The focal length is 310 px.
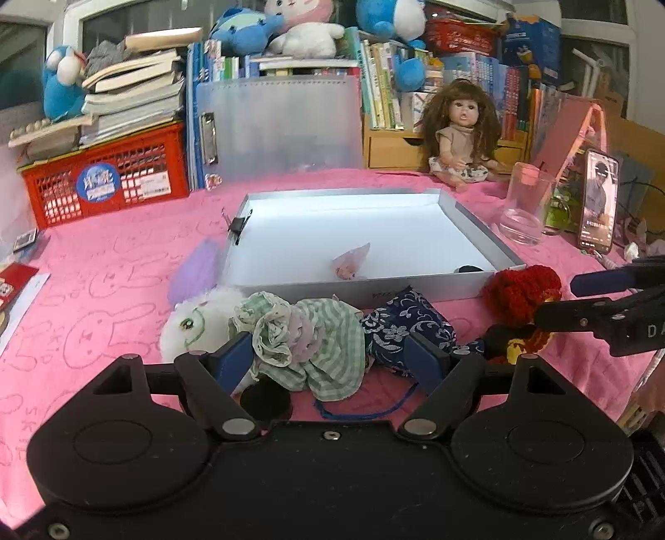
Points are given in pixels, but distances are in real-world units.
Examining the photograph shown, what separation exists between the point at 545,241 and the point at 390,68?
0.51 metres

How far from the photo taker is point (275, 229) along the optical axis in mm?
392

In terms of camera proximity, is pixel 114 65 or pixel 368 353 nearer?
pixel 368 353

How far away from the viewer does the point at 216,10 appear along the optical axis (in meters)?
0.60

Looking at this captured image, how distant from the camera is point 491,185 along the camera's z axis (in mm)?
595

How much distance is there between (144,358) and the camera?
21.2 centimetres

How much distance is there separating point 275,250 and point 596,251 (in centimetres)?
48.6

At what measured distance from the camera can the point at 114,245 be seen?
0.37m

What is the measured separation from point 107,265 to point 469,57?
2.868ft

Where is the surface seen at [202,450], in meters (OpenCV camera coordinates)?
(-0.025, 0.037, 0.049)

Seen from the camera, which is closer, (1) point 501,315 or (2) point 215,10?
(1) point 501,315

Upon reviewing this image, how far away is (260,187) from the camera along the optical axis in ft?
1.79

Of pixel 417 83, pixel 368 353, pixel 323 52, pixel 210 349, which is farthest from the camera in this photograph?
pixel 417 83

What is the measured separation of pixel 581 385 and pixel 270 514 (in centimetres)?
27.0

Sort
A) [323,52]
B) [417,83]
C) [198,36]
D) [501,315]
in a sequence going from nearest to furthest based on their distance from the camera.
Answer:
[501,315], [198,36], [323,52], [417,83]

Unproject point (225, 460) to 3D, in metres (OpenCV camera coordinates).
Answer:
(-0.020, 0.038, 0.048)

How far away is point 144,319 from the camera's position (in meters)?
0.25

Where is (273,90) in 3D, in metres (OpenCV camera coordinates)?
(-0.113, -0.333, 0.527)

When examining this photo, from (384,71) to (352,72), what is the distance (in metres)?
0.12

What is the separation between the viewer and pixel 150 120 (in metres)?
0.44

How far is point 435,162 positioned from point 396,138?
10.9 centimetres

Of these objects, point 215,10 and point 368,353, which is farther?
point 215,10

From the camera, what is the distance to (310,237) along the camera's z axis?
0.37 meters
